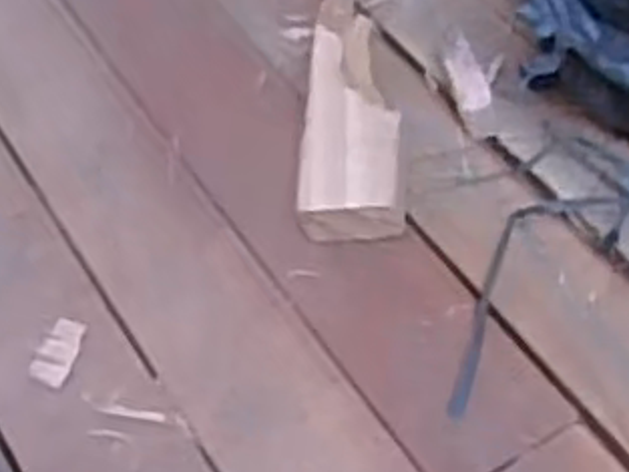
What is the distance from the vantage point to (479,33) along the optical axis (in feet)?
2.722

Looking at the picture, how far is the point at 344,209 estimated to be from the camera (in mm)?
722

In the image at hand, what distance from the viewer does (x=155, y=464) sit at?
0.674 meters

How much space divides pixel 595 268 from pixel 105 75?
0.379 meters

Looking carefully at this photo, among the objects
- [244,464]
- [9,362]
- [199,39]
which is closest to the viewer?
[244,464]

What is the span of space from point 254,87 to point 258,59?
0.029 m

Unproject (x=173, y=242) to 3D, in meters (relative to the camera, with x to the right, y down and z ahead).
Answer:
(-0.085, 0.004, 0.767)

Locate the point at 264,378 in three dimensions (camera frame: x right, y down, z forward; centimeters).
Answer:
(-2.8, 8.0, 69.4)

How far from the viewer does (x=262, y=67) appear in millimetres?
851

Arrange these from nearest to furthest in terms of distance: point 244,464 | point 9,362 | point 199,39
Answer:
point 244,464
point 9,362
point 199,39

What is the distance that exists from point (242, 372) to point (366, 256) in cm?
10.2

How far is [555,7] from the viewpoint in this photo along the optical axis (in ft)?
2.284

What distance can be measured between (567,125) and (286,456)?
0.905 feet

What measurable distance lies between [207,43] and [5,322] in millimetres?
252

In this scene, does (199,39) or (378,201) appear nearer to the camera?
(378,201)

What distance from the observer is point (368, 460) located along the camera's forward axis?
25.66 inches

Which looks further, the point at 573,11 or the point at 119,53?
the point at 119,53

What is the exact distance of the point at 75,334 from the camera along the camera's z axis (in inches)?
29.16

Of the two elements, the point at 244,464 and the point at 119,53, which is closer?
the point at 244,464

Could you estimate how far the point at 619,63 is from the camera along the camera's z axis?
0.684 m

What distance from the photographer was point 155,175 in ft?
2.647

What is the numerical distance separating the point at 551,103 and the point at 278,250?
0.197 m

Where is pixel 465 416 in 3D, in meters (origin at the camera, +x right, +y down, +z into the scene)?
(0.081, 0.097, 0.658)
